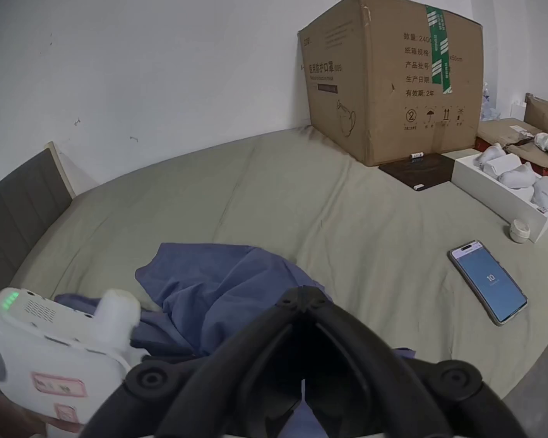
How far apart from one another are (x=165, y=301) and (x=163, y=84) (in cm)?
100.2

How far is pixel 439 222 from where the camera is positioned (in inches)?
13.66

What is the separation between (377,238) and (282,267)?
176 millimetres

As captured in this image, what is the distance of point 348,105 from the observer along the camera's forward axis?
1.957 ft

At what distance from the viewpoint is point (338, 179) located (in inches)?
21.40

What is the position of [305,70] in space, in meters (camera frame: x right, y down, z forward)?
(0.137, -0.708, 0.885)

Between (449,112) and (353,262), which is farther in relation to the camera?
(449,112)

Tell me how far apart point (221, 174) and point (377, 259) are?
56.1 centimetres

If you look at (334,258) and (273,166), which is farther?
(273,166)

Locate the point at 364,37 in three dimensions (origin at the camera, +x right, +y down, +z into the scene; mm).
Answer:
(208, -441, 377)

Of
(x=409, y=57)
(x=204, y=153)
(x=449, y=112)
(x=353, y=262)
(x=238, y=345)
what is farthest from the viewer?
(x=204, y=153)

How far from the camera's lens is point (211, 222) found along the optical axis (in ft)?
1.62

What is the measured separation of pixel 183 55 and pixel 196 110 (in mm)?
281

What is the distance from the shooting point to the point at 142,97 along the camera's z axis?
2.808 feet

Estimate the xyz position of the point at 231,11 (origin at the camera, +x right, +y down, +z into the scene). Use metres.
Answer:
(-0.232, -0.931, 0.689)

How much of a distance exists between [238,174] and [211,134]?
488mm

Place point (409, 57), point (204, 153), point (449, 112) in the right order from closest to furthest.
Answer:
point (409, 57) < point (449, 112) < point (204, 153)

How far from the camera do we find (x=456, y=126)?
0.53 meters

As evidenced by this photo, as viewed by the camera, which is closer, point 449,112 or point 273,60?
point 449,112

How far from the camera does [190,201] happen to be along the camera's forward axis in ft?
1.96

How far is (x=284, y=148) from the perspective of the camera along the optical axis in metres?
0.82

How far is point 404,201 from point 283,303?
434 millimetres

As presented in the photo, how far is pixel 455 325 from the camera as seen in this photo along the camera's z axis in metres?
0.20
